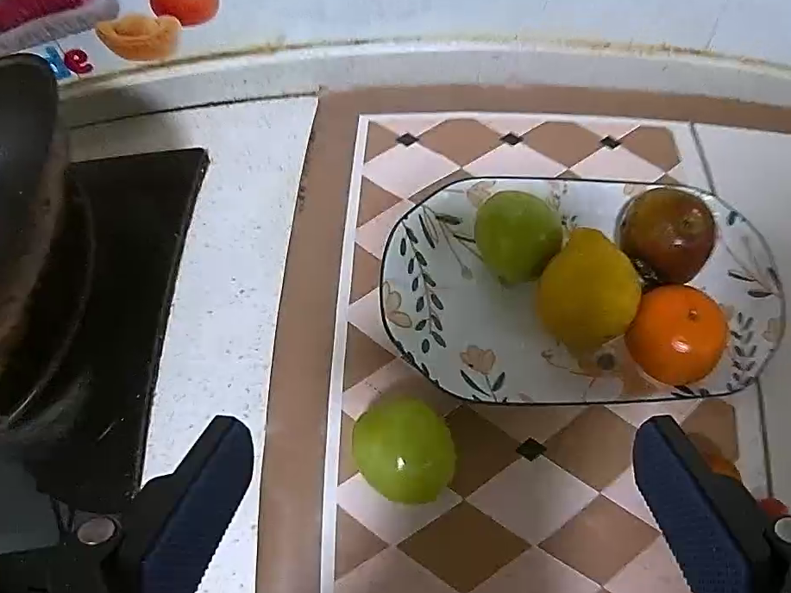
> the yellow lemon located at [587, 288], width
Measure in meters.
0.058
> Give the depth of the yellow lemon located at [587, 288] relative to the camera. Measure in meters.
0.285
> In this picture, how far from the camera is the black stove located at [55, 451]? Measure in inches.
11.8
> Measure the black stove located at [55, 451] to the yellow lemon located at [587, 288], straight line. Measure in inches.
15.2
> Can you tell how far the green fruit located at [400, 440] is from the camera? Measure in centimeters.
26.5
